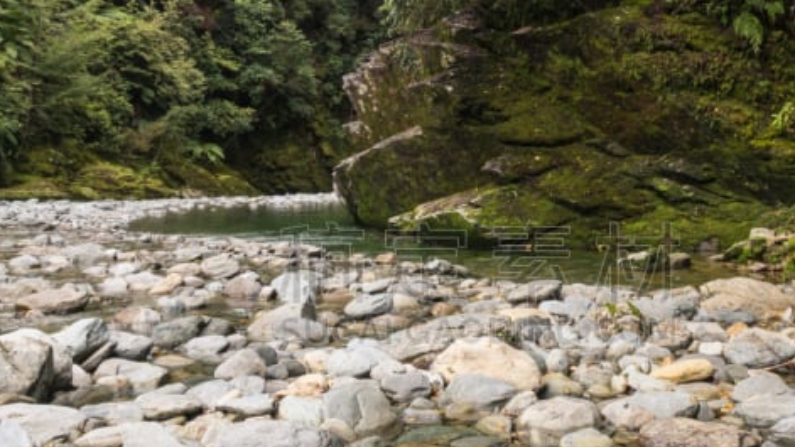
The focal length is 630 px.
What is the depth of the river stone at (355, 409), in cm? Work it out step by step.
Opposite edges: (322, 415), (397, 415)
Actual span ≈ 35.2 cm
Span in the image = 397 − 322 = 75 px
Depth = focal length × actual span / span in the image = 630 × 35.2 / 75 = 295.7 cm
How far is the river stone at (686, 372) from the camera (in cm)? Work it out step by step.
Opposite edges: (651, 375), (714, 366)
Actual span ≈ 35.6 cm
Span in the image = √((714 − 651)² + (375 − 366)²) = 64 px
Depth = focal length × actual span / span in the image = 630 × 35.6 / 64 = 350.4 cm
